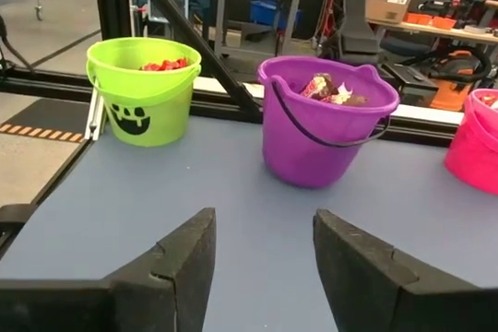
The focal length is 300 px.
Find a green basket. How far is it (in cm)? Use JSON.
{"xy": [148, 96], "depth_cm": 36.5}
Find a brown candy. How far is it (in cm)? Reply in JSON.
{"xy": [320, 88], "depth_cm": 37.4}
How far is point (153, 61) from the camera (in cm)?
45.9
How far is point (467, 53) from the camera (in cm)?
254.3
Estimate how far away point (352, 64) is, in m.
0.446
